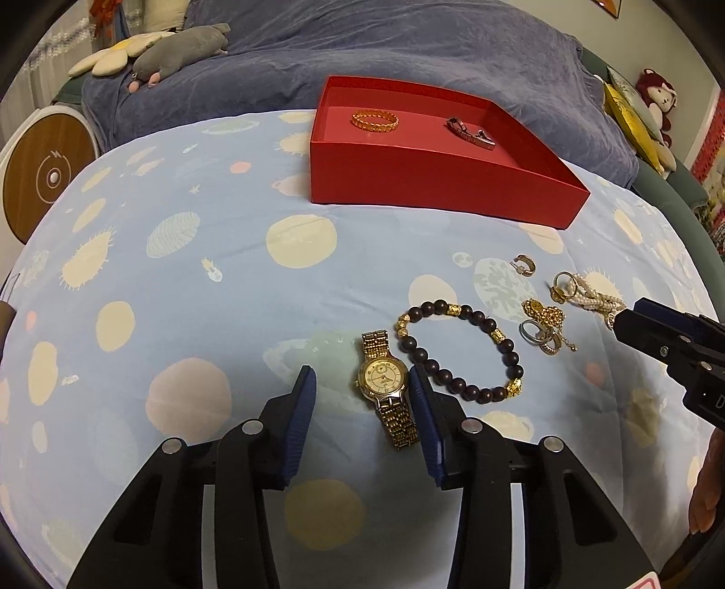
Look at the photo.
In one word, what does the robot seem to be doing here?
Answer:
Sorting
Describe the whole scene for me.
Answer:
A black gripper reaches over a table covered with a light blue patterned cloth, where a watch, a dark beaded bracelet and other jewellery are lying. A red open box at the back already holds a couple of pieces, and part of another black gripper shows at the right. Behind the table is a sofa with a grey-blue cover, cushions and soft toys.
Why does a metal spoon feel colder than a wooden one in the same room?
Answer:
Metal conducts heat away from your hand faster than wood does.
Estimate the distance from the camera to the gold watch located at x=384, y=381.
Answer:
12.0 centimetres
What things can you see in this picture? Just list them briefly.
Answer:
Red box, watch, beaded bracelet, rings, other jewellery, patterned cloth, sofa, soft toys, grippers
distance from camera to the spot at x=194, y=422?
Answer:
10.6 centimetres
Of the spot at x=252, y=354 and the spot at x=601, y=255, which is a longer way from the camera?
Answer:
the spot at x=601, y=255
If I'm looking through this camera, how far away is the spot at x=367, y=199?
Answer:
19.2 centimetres
